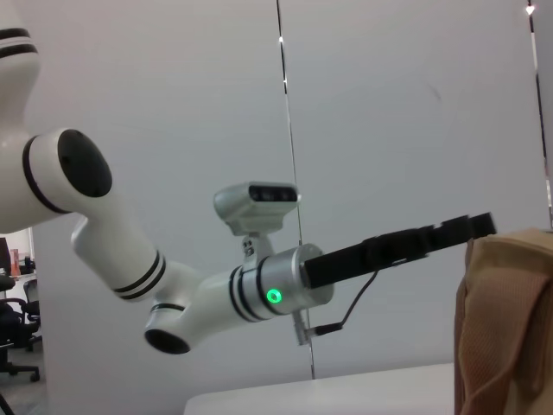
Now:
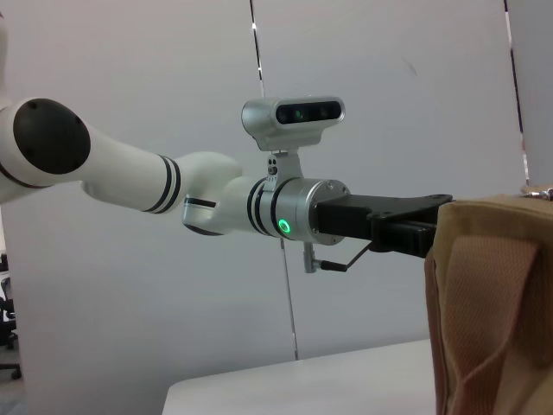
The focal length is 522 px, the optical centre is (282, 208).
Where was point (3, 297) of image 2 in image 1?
[25, 300]
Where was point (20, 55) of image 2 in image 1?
[55, 72]
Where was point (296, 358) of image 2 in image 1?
[313, 375]
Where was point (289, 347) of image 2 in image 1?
[305, 364]
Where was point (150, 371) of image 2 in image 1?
[169, 383]
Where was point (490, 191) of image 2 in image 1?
[511, 216]
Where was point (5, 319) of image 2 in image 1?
[26, 321]
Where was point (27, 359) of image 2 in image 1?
[50, 366]
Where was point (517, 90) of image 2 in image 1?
[541, 116]
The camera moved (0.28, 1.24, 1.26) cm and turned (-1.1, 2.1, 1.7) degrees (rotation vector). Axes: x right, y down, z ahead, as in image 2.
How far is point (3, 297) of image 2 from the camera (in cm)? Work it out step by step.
Same point in image 1: (25, 300)
Lens distortion: small
Without the rotation = (25, 300) rotated by (1.1, -2.1, -1.7) degrees = (4, 299)
Shift in y = 299 - 297 = 2 px, too small to triangulate
Depth ≈ 384.4 cm
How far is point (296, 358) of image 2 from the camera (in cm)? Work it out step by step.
Same point in image 1: (313, 375)
Lens distortion: small
Without the rotation = (313, 375) rotated by (1.1, -2.1, -1.7) degrees = (298, 363)
Shift in y = 363 - 358 = 5 px, too small to triangulate
Depth ≈ 81.8 cm
